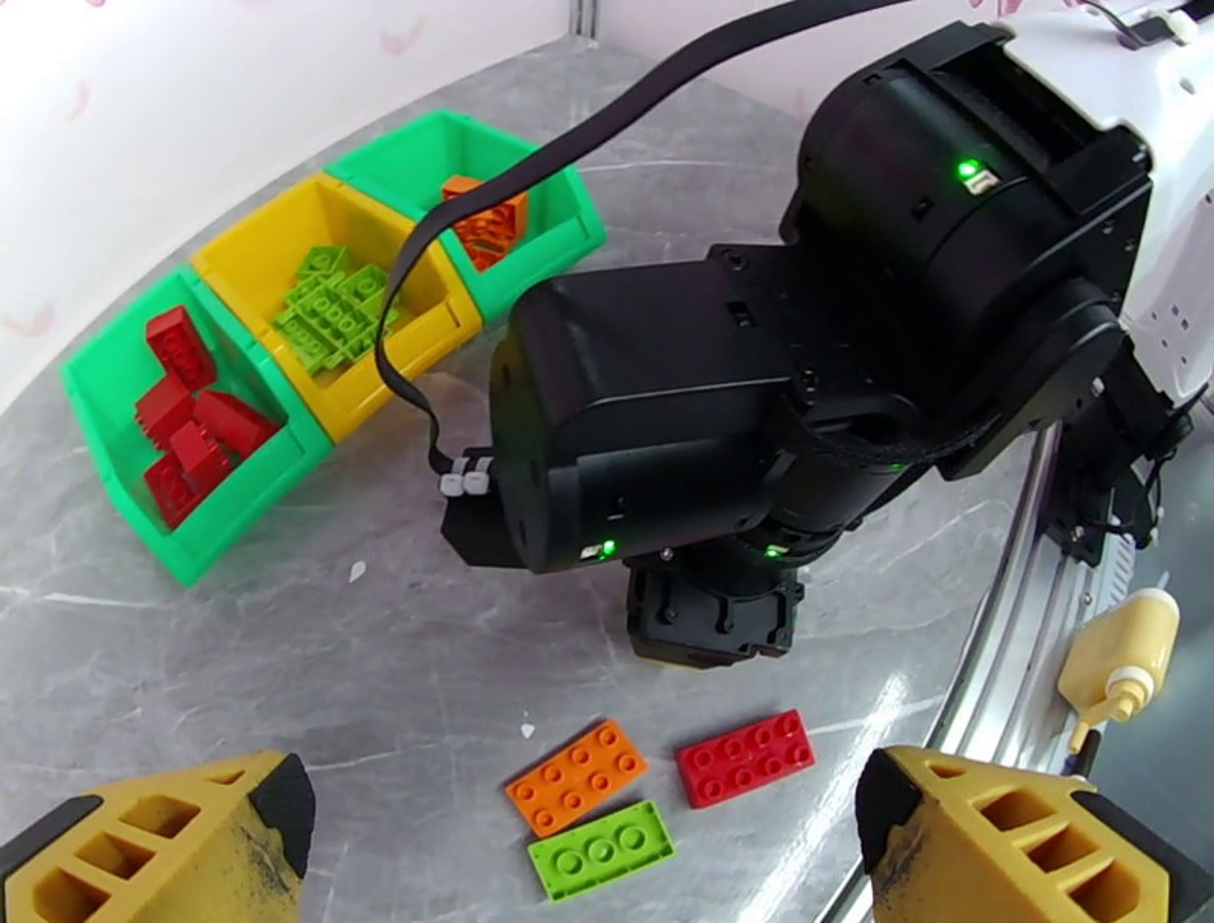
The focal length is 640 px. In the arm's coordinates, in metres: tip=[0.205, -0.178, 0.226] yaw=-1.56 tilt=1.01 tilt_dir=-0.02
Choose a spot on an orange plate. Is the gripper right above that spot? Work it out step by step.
Orange plate: pixel (577, 778)
Where the gripper would land: (571, 810)
Gap right in the image ≈ 0.002 m
Gap up in the image ≈ 0.017 m
Image right, in the arm's axes = (cos(yaw), sin(yaw)) = (cos(-1.56), sin(-1.56)) = (0.011, -1.000)
Image up, in the arm's axes = (-sin(yaw), cos(yaw)) = (1.000, 0.011)
Move = gap right × image right + gap up × image up = 0.002 × (0.011, -1.000) + 0.017 × (1.000, 0.011) = (0.017, -0.002) m
New position = tip + move = (0.205, -0.178) + (0.017, -0.002) = (0.222, -0.180) m
Distance to move = √(0.017² + (-0.002)²) = 0.017 m
Lined up (within 0.02 m)? 0.017 < 0.02, so yes
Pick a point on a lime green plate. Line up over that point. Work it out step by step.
Lime green plate: pixel (604, 849)
Where the gripper would land: (571, 810)
Gap right in the image ≈ 0.016 m
Gap up in the image ≈ -0.020 m
Image right, in the arm's axes = (cos(yaw), sin(yaw)) = (cos(-1.56), sin(-1.56)) = (0.011, -1.000)
Image up, in the arm's axes = (-sin(yaw), cos(yaw)) = (1.000, 0.011)
Move = gap right × image right + gap up × image up = 0.016 × (0.011, -1.000) + (-0.020) × (1.000, 0.011) = (-0.020, -0.016) m
New position = tip + move = (0.205, -0.178) + (-0.020, -0.016) = (0.185, -0.194) m
Distance to move = √((-0.020)² + (-0.016)²) = 0.026 m
Already lined up (within 0.02 m)? 0.026 ≥ 0.02, so no
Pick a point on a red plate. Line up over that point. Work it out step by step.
Red plate: pixel (745, 756)
Where the gripper would land: (571, 810)
Gap right in the image ≈ 0.083 m
Gap up in the image ≈ 0.024 m
Image right, in the arm's axes = (cos(yaw), sin(yaw)) = (cos(-1.56), sin(-1.56)) = (0.011, -1.000)
Image up, in the arm's axes = (-sin(yaw), cos(yaw)) = (1.000, 0.011)
Move = gap right × image right + gap up × image up = 0.083 × (0.011, -1.000) + 0.024 × (1.000, 0.011) = (0.025, -0.083) m
New position = tip + move = (0.205, -0.178) + (0.025, -0.083) = (0.230, -0.261) m
Distance to move = √(0.025² + (-0.083)²) = 0.087 m
Already lined up (within 0.02 m)? 0.087 ≥ 0.02, so no
